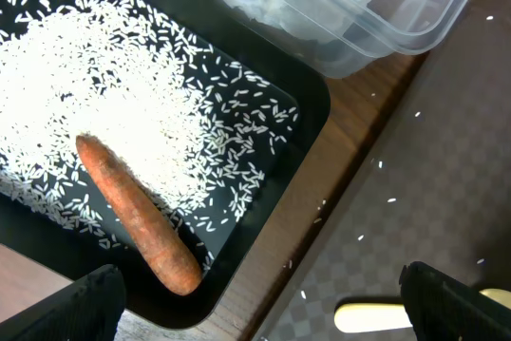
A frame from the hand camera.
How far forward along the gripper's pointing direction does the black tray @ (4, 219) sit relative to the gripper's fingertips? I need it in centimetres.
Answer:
roughly 9.2 centimetres
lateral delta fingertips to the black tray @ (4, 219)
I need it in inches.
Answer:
left by 6.5 inches
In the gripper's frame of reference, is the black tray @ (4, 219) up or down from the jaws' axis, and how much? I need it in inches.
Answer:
down by 1.7 inches
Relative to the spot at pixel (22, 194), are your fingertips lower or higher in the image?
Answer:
lower
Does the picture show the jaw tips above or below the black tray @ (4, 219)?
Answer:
below
